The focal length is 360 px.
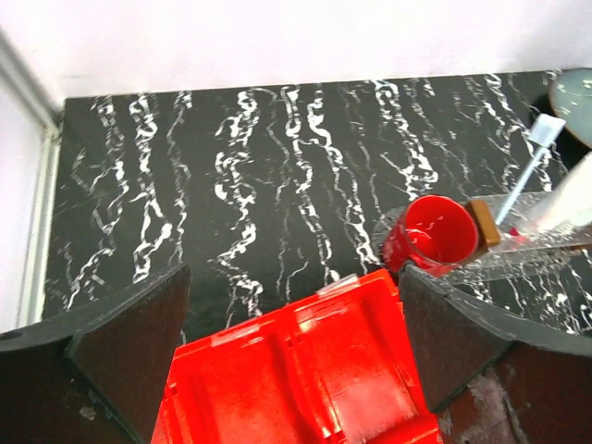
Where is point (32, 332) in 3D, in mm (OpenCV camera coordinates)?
(-55, 22, 75)

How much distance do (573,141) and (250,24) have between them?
1.844 ft

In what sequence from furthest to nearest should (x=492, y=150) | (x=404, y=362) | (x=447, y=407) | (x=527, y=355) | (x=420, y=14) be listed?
1. (x=492, y=150)
2. (x=420, y=14)
3. (x=404, y=362)
4. (x=447, y=407)
5. (x=527, y=355)

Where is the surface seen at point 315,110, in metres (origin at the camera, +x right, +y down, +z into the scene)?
(0.030, -0.185, 0.580)

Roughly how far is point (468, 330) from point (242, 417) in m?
0.355

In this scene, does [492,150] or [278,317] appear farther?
[492,150]

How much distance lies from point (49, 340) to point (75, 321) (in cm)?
1.6

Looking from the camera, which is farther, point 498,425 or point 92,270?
point 92,270

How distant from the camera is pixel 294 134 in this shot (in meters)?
0.553

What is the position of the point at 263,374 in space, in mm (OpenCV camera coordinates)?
(-38, 166, 401)

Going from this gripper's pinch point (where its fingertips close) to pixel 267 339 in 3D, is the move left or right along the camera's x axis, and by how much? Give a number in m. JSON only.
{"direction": "left", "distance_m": 0.032}

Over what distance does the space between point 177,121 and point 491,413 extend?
0.552 metres

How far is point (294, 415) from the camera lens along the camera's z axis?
0.386 metres

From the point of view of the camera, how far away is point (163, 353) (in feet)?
0.398

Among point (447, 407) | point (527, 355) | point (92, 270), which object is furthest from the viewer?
point (92, 270)

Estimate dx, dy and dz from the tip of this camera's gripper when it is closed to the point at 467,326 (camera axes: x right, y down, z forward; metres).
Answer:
(0.045, 0.006, -0.059)

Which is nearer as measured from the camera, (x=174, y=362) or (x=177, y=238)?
(x=174, y=362)

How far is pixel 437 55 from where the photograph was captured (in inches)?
23.72

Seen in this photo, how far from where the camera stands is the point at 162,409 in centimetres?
31.1

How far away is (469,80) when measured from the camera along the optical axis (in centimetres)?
64.7

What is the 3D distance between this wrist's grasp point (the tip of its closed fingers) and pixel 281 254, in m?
0.317

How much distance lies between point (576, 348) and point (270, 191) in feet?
1.490

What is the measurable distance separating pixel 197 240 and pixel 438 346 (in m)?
0.394

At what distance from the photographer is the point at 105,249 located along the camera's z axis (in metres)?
0.445

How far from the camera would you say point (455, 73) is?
0.649 metres

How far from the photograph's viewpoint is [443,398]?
0.104 metres

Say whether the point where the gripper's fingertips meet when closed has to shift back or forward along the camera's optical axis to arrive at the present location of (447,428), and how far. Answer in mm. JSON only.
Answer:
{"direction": "back", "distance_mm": 47}
